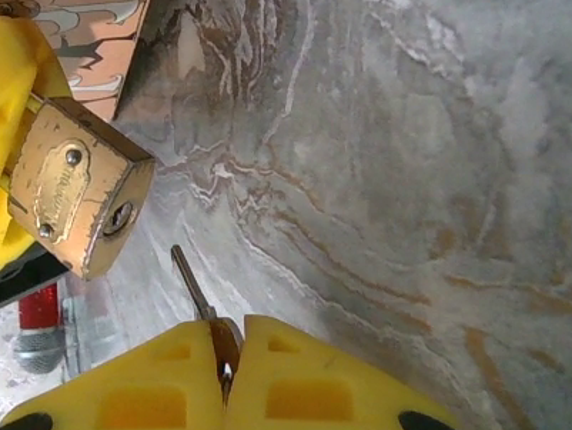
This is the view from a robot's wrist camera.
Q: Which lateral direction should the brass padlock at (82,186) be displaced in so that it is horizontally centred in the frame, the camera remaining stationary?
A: right
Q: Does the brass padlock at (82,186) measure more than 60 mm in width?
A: no
